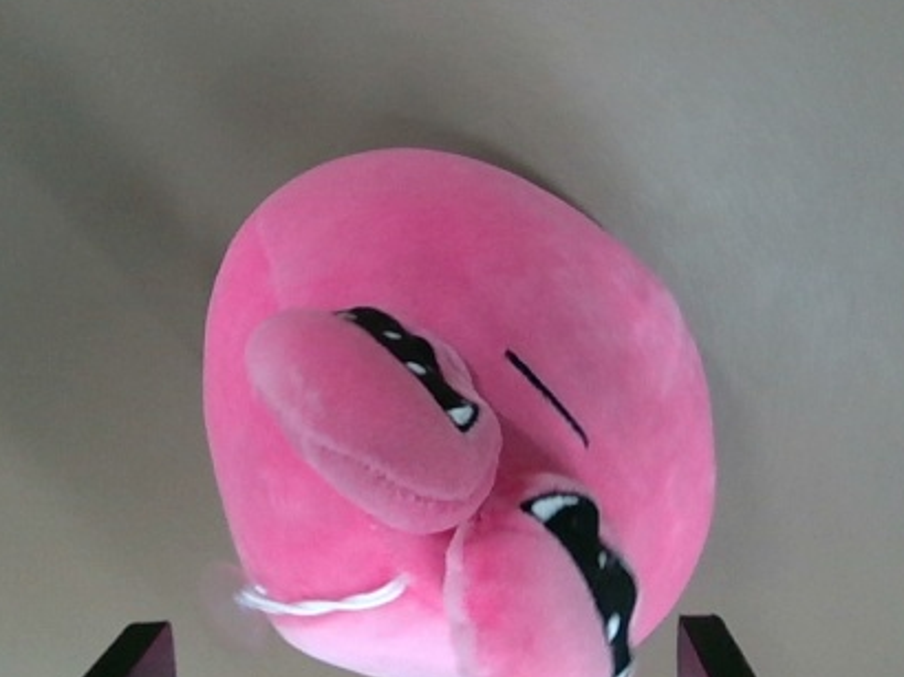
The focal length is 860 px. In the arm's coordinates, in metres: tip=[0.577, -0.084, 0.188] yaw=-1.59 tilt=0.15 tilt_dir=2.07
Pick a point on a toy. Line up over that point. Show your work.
Toy: pixel (457, 398)
Where the gripper would land: (441, 594)
Offset right in the picture ≈ 0.002 m
Offset up in the picture ≈ 0.040 m
Picture right, in the arm's axes = (cos(yaw), sin(yaw)) = (cos(-1.59), sin(-1.59)) = (-0.019, -1.000)
Picture up, in the arm's axes = (-sin(yaw), cos(yaw)) = (1.000, -0.019)
Move = offset right × picture right + offset up × picture up = 0.002 × (-0.019, -1.000) + 0.040 × (1.000, -0.019) = (0.040, -0.003) m
Target = tip + move = (0.577, -0.084) + (0.040, -0.003) = (0.617, -0.087) m
Distance to move = √(0.040² + (-0.003)²) = 0.040 m
Lined up already (within 0.02 m)? 0.040 ≥ 0.02, so no
